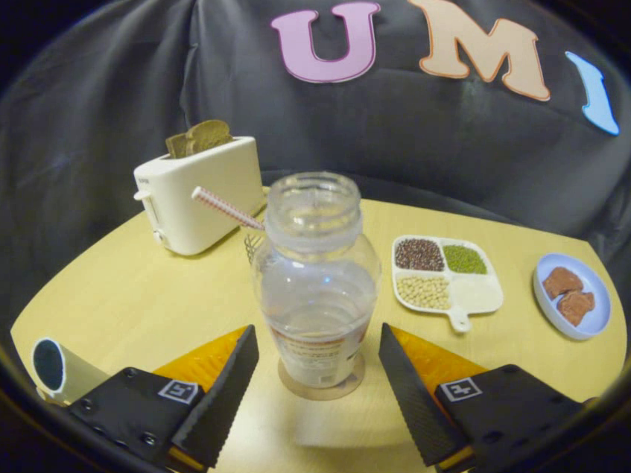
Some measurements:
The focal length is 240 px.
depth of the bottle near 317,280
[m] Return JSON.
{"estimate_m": 0.094}
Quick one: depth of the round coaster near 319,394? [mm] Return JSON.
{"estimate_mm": 171}
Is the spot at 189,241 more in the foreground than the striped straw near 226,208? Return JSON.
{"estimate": false}
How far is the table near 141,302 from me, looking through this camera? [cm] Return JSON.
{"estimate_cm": 27.7}
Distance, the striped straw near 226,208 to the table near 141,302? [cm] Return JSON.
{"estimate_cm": 23.1}
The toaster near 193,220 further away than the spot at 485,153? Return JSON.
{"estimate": false}
